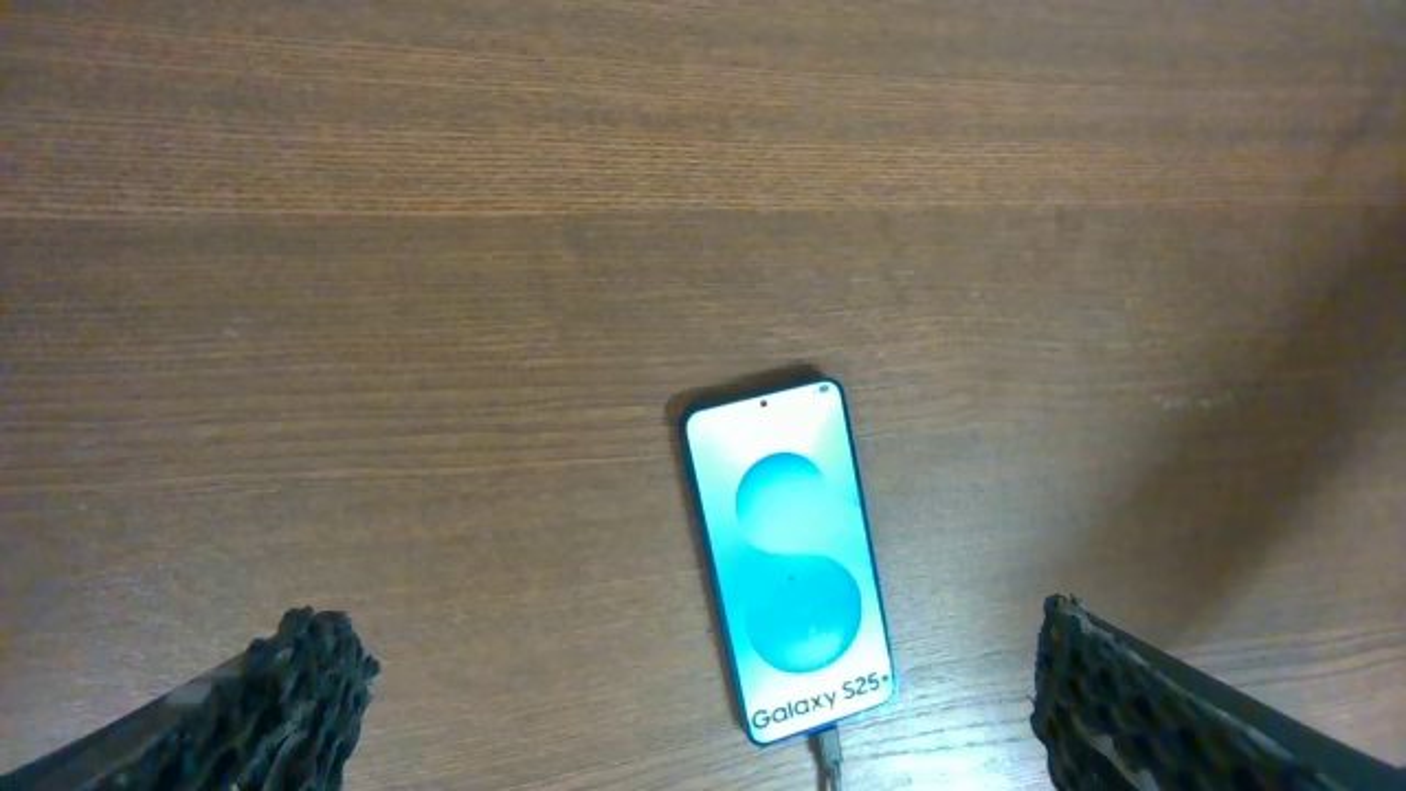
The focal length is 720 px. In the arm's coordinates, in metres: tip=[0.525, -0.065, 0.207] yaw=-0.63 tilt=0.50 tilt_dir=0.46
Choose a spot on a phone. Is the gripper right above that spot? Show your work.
Phone: at (770, 440)
Going straight down, the gripper lands at: (579, 465)
Error right in the picture: about 0.080 m
Error up in the picture: about 0.010 m
Picture right, in the arm's axes = (cos(yaw), sin(yaw)) = (cos(-0.63), sin(-0.63)) = (0.808, -0.589)
Picture up, in the arm's axes = (-sin(yaw), cos(yaw)) = (0.589, 0.808)
Move = error right * picture right + error up * picture up = 0.080 * (0.808, -0.589) + 0.010 * (0.589, 0.808) = (0.071, -0.039) m
Target = tip + move = (0.525, -0.065) + (0.071, -0.039) = (0.596, -0.104) m
Distance to move = sqrt(0.071^2 + (-0.039)^2) = 0.081 m
Lined up (within 0.02 m)? 0.081 >= 0.02, so no
